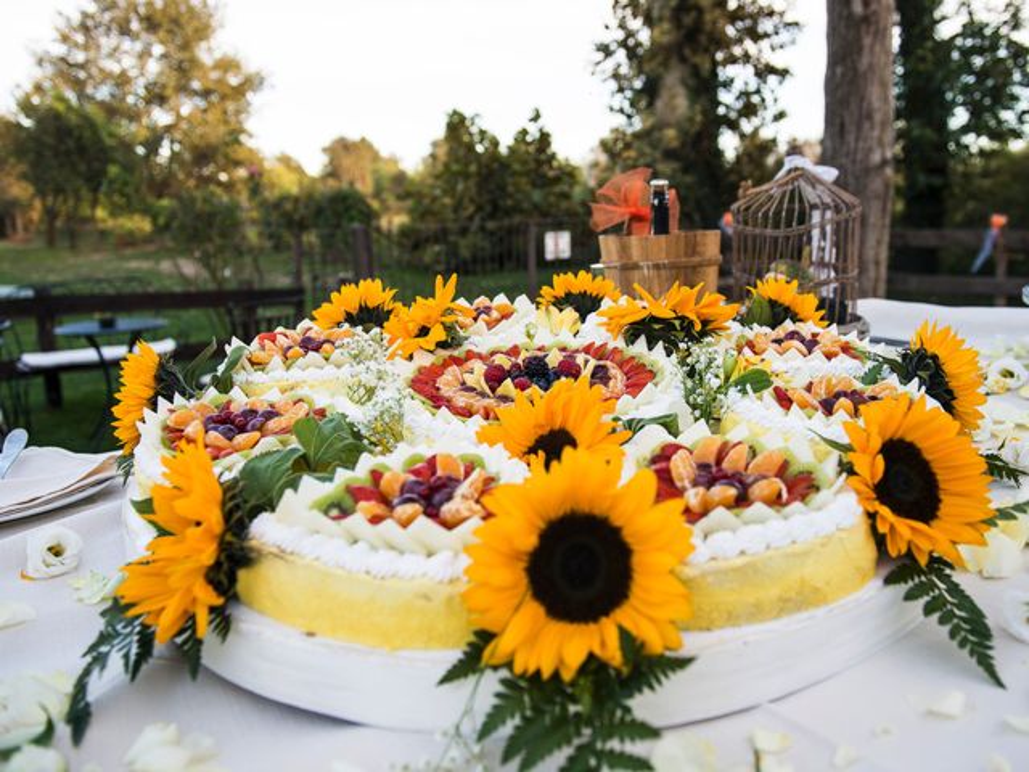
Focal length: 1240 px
What's your best estimate of how long the fruit tart cake at pixel x=377, y=549 is? Say it as you would aloud.

Twenty-four centimetres.

Grasp planning: width of the sunflower at pixel x=578, y=566? Say it as you would aloud.

Fifteen centimetres.

Roughly how far is the fruit tart cake at pixel x=377, y=549 from the sunflower at pixel x=578, y=566 in the actual scene? Say it as you would aloud.

Seventeen centimetres.

Tell me the distance from the viewpoint to the sunflower at pixel x=578, y=566. Say it as you would aloud.

Eighty-nine centimetres.

Please report the distance between the lens and the fruit tart cake at pixel x=377, y=549. Say it as you would aloud.

Ninety-six centimetres.

